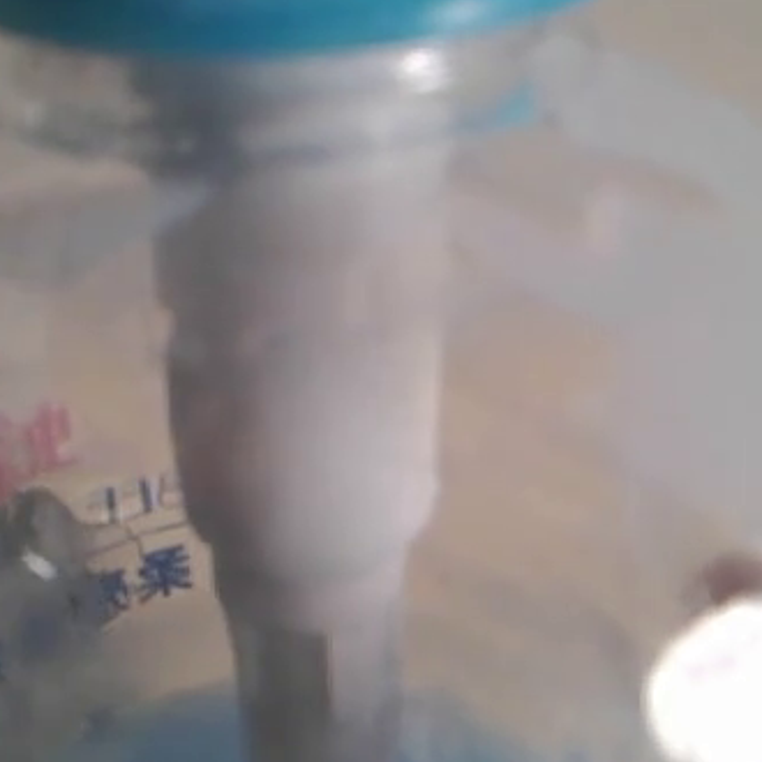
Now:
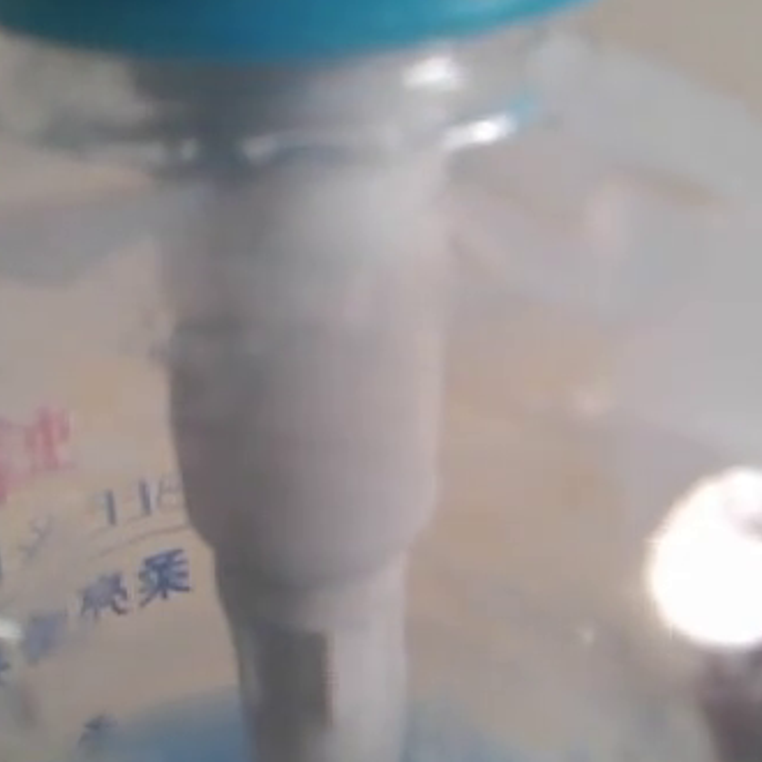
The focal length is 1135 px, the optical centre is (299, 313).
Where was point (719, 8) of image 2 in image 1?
out of view
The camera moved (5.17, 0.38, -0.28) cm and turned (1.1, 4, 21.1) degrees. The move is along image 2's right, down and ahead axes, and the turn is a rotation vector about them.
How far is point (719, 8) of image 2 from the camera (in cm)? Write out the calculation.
Same point in image 1: out of view, so can't triangulate
Depth ≈ 38.8 cm
